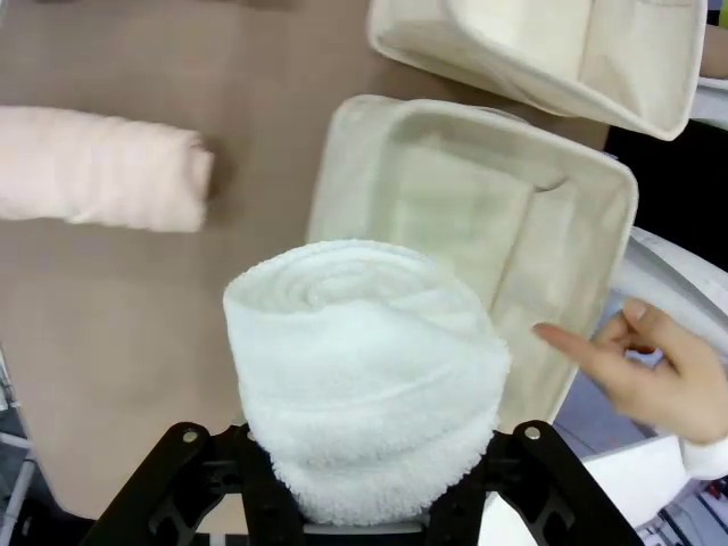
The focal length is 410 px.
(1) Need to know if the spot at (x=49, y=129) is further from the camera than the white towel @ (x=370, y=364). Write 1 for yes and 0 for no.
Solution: 1
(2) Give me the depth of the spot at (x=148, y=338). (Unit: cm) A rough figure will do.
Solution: 34 centimetres.
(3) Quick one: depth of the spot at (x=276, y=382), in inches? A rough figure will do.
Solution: The spot at (x=276, y=382) sits about 4 inches away.
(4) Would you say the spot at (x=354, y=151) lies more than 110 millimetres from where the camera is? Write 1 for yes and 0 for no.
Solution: 1
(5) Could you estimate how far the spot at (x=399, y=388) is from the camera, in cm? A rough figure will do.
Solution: Maybe 9 centimetres.
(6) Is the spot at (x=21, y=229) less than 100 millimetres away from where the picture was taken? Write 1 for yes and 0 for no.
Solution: 0
